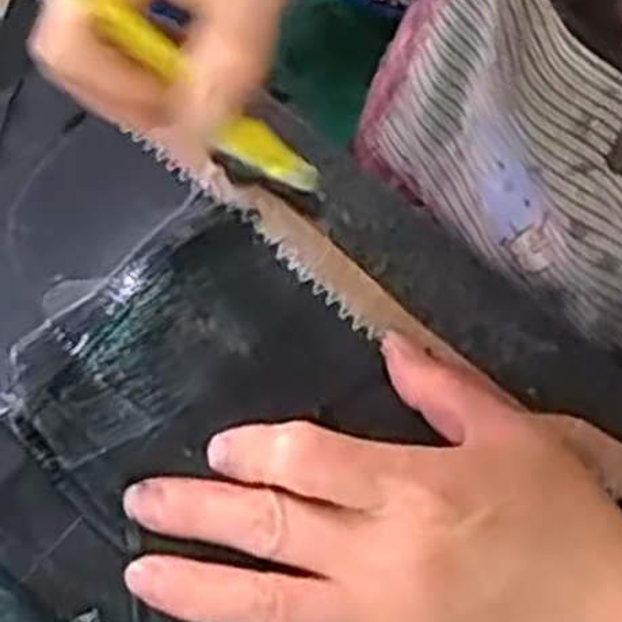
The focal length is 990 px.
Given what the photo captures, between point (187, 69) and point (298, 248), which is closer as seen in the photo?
point (187, 69)

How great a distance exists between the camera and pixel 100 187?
0.357 metres

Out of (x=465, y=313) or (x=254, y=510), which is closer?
(x=254, y=510)

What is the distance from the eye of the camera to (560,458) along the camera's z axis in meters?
0.314

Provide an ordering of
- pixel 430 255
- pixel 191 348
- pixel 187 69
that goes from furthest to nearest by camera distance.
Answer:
pixel 430 255
pixel 191 348
pixel 187 69

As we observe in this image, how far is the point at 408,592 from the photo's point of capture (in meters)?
0.281

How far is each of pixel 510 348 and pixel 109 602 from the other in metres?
0.159

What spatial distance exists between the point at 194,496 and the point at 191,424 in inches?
1.17

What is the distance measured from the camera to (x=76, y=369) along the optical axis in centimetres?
31.4

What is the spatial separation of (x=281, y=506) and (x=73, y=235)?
12.1 centimetres

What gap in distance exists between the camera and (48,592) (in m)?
0.300

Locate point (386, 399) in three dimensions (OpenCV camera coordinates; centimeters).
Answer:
(2.4, 2.8, 34.4)

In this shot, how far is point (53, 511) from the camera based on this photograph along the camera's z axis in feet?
1.006

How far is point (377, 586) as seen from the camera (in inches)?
11.16

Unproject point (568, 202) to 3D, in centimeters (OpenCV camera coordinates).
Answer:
(8.6, -3.8, 35.2)

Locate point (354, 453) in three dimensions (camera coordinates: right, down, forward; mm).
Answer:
(11, 39, 289)

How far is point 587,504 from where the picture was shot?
303mm

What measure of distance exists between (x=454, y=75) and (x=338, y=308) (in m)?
0.111

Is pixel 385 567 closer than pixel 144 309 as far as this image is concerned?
Yes

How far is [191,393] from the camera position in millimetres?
329

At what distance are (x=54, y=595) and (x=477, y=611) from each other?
0.121m

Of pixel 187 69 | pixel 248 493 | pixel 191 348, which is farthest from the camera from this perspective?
pixel 191 348

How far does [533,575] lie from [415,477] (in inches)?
1.51
